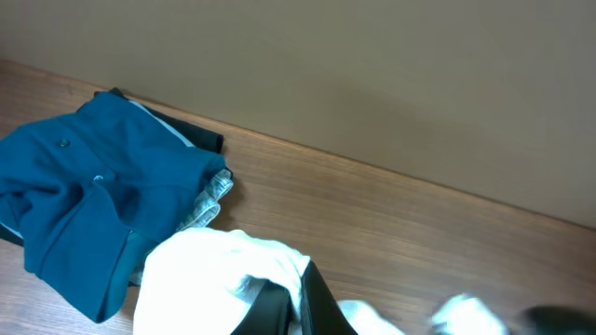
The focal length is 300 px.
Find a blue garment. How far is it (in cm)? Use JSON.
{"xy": [84, 194], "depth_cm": 35.0}
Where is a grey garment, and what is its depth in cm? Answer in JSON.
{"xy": [209, 201], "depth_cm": 42.1}
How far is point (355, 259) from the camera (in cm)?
51.0
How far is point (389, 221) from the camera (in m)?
0.558
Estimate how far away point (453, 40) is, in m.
0.345
